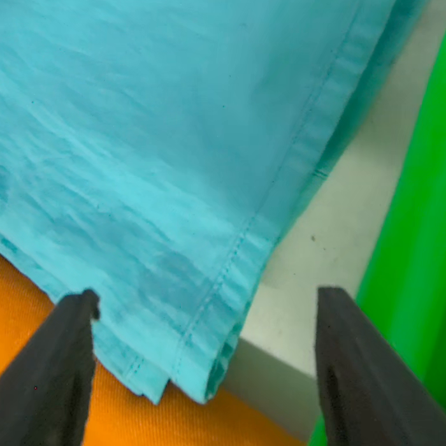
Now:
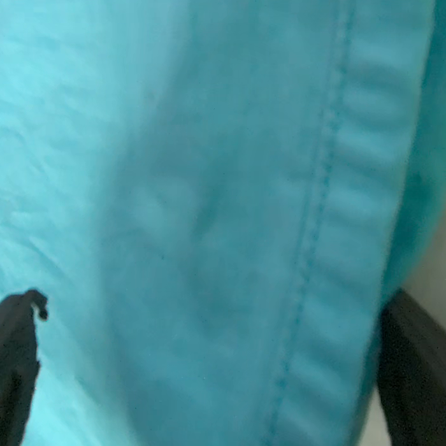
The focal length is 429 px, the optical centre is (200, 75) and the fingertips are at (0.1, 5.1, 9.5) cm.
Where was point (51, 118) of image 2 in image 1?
[155, 24]
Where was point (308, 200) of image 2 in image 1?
[315, 84]
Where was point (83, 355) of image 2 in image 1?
[164, 146]
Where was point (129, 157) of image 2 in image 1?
[216, 55]
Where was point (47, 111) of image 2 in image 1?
[152, 19]
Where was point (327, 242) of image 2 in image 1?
[320, 101]
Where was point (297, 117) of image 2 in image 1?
[320, 50]
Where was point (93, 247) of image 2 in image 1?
[175, 98]
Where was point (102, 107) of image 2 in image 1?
[201, 26]
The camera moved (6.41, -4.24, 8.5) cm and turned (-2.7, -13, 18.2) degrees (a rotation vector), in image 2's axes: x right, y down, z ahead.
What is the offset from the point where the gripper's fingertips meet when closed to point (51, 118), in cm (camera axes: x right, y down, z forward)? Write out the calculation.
In image 1: (155, 24)
Lens distortion: small
Corrected for the turn = (155, 24) rotated by (2.7, 13, -18.2) degrees = (234, 5)
Parallax in x = 234 - 51 = 183 px
Pixels from centre = 234 - 200 = 34 px
Depth = (focal length * move right - pixels from centre * move ahead) / parallax = (429 * 6.41 - 34 * 8.5) / 183 = (2749.89 - 289) / 183 = 2460.89 / 183 = 13.4 cm
Right of the camera = (x - centre x) * depth / focal length = (51 - 200) * 13.4 / 429 = -4.7 cm
Down from the camera = (y - centre y) * depth / focal length = (118 - 75) * 13.4 / 429 = 1.3 cm
From the fingertips = (right, down, depth) - fingertips = (-4.7, 1.3, 13.4) - (0.1, 5.1, 9.5) = (-4.8, -3.8, 3.9) cm
Would the fingertips close on that exact spot? no
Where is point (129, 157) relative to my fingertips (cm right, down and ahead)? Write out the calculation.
In image 1: (216, 55)
Lens distortion: small
Corrected for the turn = (216, 55) rotated by (2.7, 13, -18.2) degrees = (304, 14)
Parallax in x = 304 - 129 = 175 px
Pixels from centre = 304 - 200 = 104 px
Depth = (focal length * move right - pixels from centre * move ahead) / parallax = (429 * 6.41 - 104 * 8.5) / 175 = (2749.89 - 884) / 175 = 1865.89 / 175 = 10.7 cm
Right of the camera = (x - centre x) * depth / focal length = (129 - 200) * 10.7 / 429 = -1.8 cm
Down from the camera = (y - centre y) * depth / focal length = (157 - 75) * 10.7 / 429 = 2.0 cm
From the fingertips = (right, down, depth) - fingertips = (-1.8, 2.0, 10.7) - (0.1, 5.1, 9.5) = (-1.9, -3.1, 1.2) cm
Would the fingertips close on that exact spot? no
